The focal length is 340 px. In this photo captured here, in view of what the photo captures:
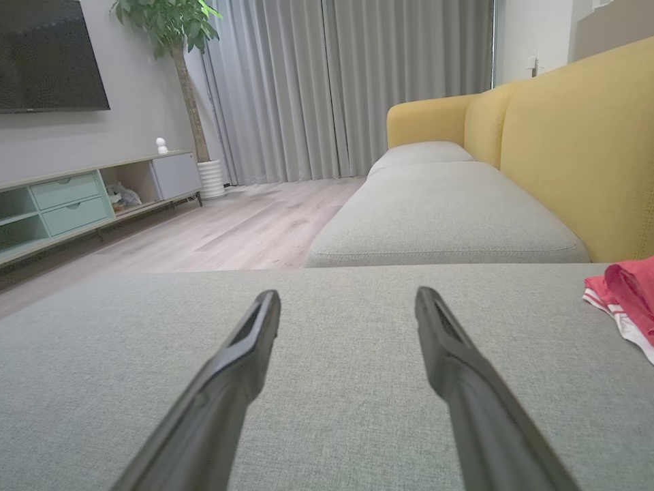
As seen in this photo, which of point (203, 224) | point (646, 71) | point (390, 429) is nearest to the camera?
point (390, 429)

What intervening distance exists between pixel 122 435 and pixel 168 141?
3.466 m

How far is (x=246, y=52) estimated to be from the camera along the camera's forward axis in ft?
12.071

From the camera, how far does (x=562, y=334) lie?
276 mm

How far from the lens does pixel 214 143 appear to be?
4.007 m

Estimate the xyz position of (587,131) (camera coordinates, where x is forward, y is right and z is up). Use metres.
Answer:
(0.654, 0.522, 0.230)

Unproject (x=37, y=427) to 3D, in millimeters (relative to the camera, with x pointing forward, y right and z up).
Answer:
(265, -238, -149)

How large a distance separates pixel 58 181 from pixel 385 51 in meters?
2.904

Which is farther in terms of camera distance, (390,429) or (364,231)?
(364,231)

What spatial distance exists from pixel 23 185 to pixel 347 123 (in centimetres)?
275.4

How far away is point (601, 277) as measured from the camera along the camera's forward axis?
322 mm

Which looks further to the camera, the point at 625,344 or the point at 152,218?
the point at 152,218

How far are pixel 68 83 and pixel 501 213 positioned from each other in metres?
2.759

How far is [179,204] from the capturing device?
337.0 cm

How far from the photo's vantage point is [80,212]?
6.822 ft

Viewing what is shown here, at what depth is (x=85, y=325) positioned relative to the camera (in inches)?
16.55

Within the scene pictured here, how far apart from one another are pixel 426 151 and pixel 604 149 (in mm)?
1548

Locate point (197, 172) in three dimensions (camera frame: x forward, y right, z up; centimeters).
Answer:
(315.7, -116.7, 65.9)

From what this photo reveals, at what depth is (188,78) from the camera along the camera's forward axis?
10.656 ft

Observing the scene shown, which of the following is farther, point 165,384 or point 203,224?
point 203,224

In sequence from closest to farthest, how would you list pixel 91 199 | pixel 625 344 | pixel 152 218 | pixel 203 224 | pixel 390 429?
1. pixel 390 429
2. pixel 625 344
3. pixel 91 199
4. pixel 203 224
5. pixel 152 218

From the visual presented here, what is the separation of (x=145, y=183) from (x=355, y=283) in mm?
2753

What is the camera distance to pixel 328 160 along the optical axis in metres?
3.822
